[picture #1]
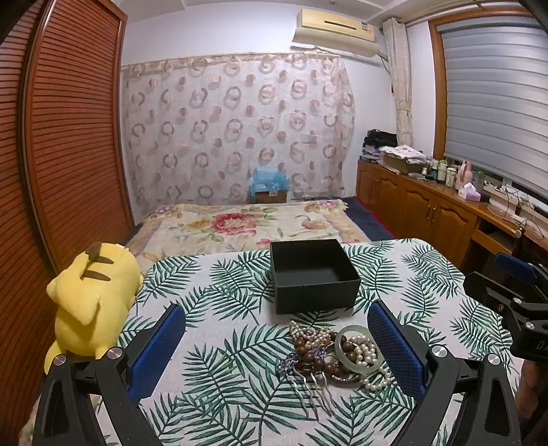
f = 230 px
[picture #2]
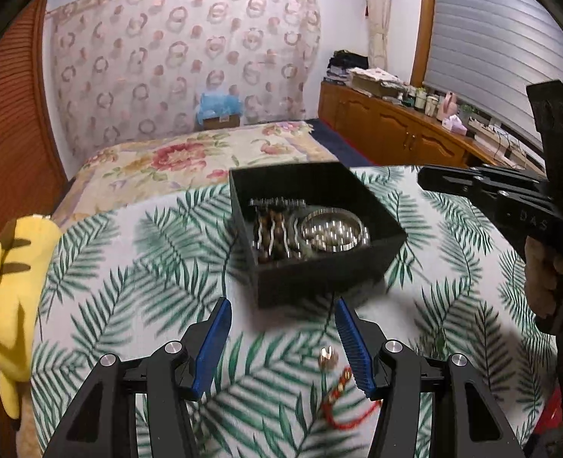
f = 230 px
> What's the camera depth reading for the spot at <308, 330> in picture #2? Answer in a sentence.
I'd say 17.0 centimetres.
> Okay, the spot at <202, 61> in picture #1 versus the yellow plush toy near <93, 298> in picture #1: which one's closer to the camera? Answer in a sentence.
The yellow plush toy near <93, 298> in picture #1 sits closer.
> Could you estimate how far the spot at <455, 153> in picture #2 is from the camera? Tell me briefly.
About 100.6 centimetres.
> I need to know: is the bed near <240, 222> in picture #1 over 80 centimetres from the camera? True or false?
true
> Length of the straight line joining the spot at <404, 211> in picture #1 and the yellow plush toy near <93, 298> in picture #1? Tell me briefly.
199.0 centimetres or so.
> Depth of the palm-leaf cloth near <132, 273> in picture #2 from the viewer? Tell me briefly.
19.4 centimetres.
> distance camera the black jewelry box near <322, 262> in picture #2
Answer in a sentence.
I'd estimate 15.6 centimetres.
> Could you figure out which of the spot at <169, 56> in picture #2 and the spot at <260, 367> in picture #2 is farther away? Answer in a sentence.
The spot at <169, 56> in picture #2 lies farther out.
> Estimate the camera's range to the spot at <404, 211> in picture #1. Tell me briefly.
Around 165.2 centimetres.
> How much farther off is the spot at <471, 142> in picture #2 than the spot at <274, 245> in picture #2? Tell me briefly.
Approximately 81.1 centimetres.
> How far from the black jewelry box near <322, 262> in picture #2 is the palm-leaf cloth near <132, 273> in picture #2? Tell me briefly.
Roughly 18.0 centimetres.
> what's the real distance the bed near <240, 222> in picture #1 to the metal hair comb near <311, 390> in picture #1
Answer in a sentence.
The distance is about 116.1 centimetres.
